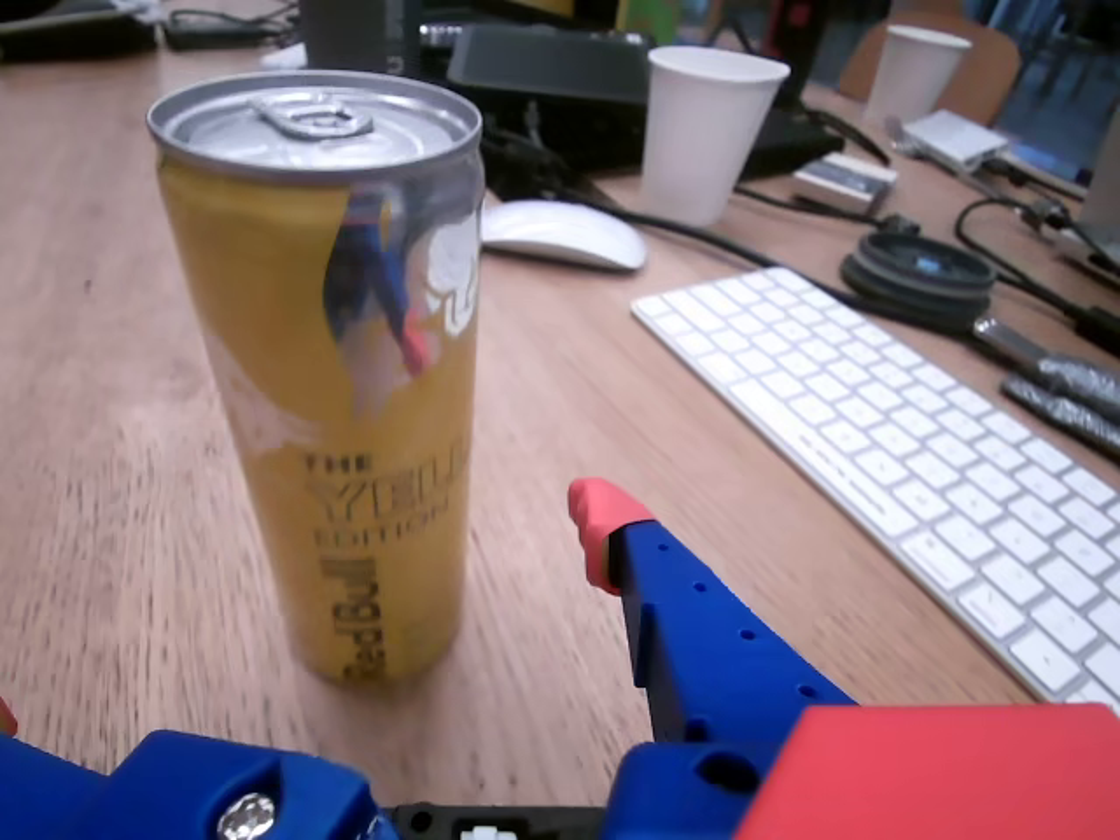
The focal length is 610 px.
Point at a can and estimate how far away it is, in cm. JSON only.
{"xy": [335, 368], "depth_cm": 11.0}
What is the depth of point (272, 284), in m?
0.10
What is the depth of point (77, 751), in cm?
16.4
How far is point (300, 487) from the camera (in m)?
0.13
